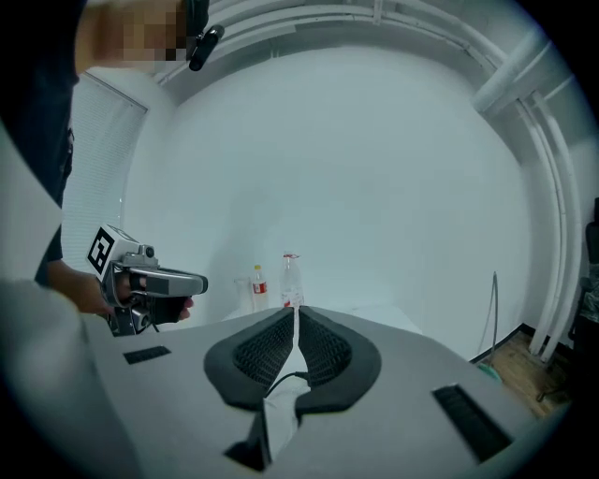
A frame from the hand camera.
The depth at the spot at pixel (x=248, y=244) is 70.9 centimeters.
The depth at the spot at pixel (x=194, y=246) is 77.4 centimeters.
The depth at the spot at pixel (x=361, y=286) is 63.7 centimeters.
The depth at the spot at pixel (x=317, y=166) is 67.7 centimeters.
The depth at the spot at pixel (x=335, y=153) is 66.3 centimeters.
The depth at the spot at pixel (x=310, y=240) is 67.5 centimeters.
The picture puts the spot at pixel (x=342, y=264) at a depth of 65.4 centimeters.
